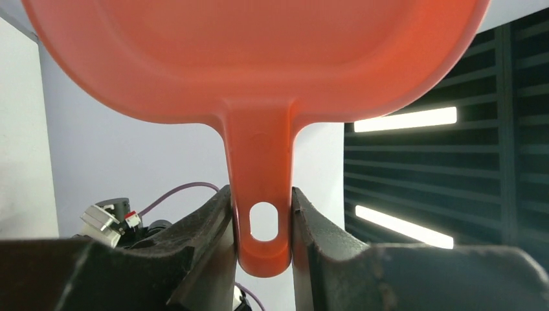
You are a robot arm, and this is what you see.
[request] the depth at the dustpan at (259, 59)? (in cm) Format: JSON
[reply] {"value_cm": 9.7}
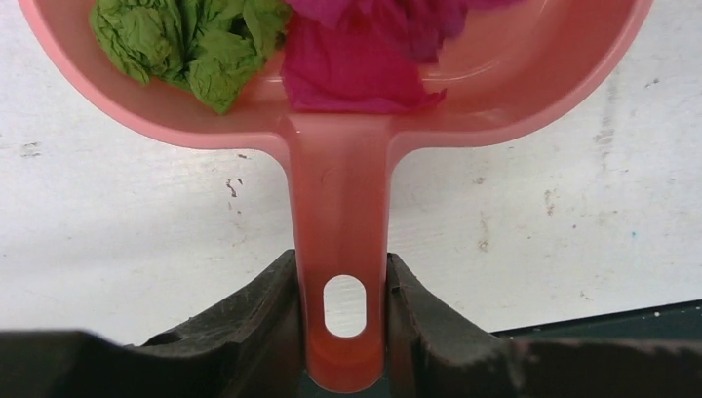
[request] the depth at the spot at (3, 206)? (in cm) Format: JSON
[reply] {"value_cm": 18.8}
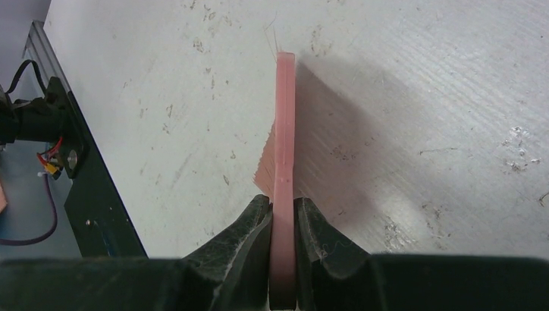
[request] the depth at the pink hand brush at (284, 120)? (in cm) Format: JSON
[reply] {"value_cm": 15.8}
